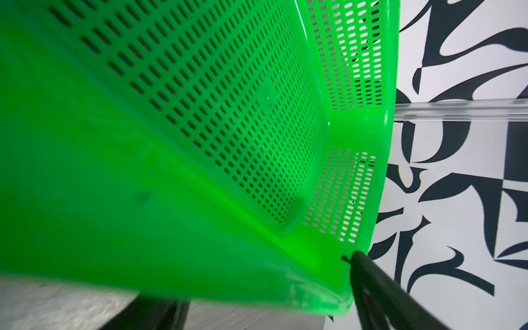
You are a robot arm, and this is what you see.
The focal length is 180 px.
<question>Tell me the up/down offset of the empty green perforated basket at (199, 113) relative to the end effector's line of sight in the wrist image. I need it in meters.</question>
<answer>0.054 up</answer>
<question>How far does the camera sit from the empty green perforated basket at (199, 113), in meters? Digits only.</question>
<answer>0.138</answer>
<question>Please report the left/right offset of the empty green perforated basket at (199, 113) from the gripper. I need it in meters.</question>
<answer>0.051 to the left</answer>
